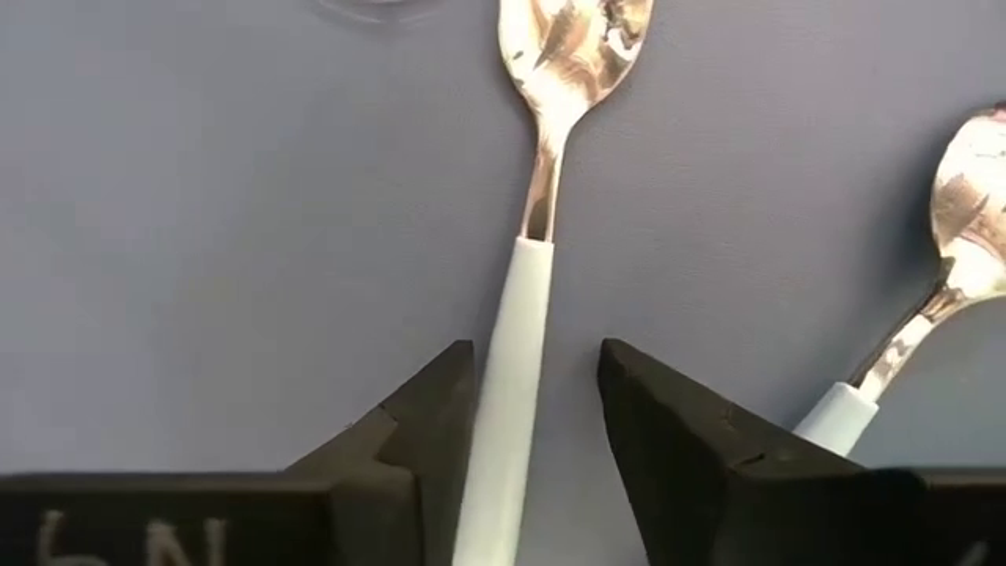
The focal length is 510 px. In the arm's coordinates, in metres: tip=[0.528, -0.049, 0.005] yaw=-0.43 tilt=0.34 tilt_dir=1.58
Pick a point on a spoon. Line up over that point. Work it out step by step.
Spoon: pixel (969, 186)
Spot straight below the gripper: (548, 366)
Gap right in the picture: about 0.080 m
Gap up in the picture: about 0.037 m
Picture right, in the arm's axes = (cos(yaw), sin(yaw)) = (cos(-0.43), sin(-0.43)) = (0.909, -0.417)
Picture up, in the arm's axes = (-sin(yaw), cos(yaw)) = (0.417, 0.909)
Move = gap right * picture right + gap up * picture up = 0.080 * (0.909, -0.417) + 0.037 * (0.417, 0.909) = (0.088, 0.000) m
Target = tip + move = (0.528, -0.049) + (0.088, 0.000) = (0.616, -0.049) m
Length of the move = sqrt(0.088^2 + 0.000^2) = 0.088 m
Lined up before moving (within 0.02 m)? 0.088 >= 0.02, so no
